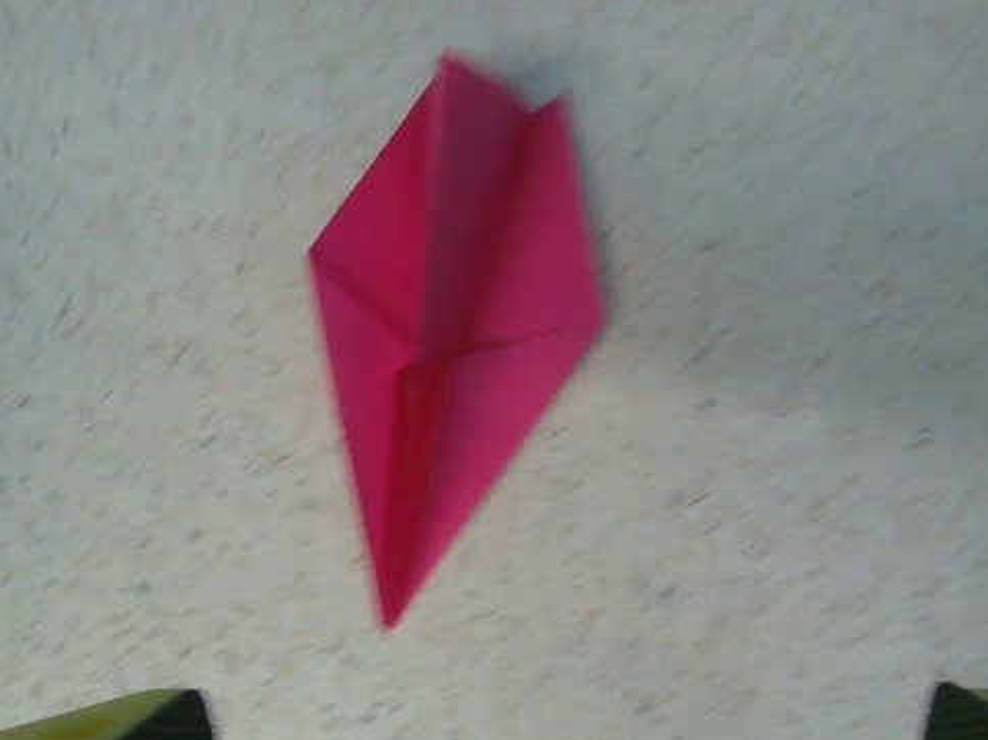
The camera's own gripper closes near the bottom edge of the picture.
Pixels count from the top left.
Give the lateral move that would center the gripper on the paper plane. In mm, please.
left by 42 mm
Project the fingertip-to-paper plane vector onto the approach axis: how long is it? In mm, please.
about 193 mm
